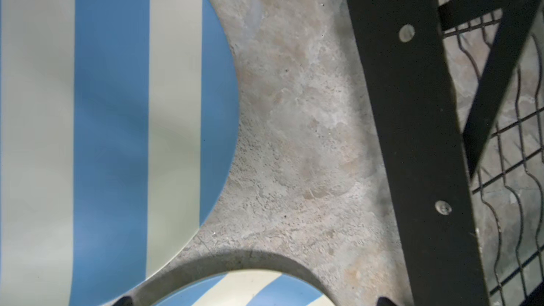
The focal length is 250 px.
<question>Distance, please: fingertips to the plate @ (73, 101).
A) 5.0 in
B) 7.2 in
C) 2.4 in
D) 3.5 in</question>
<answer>A) 5.0 in</answer>
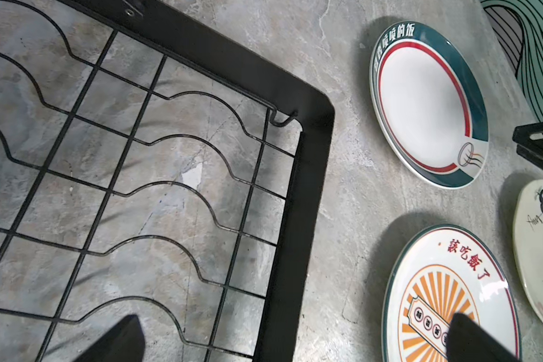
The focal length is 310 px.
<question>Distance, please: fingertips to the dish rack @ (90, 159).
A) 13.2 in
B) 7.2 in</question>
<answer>B) 7.2 in</answer>
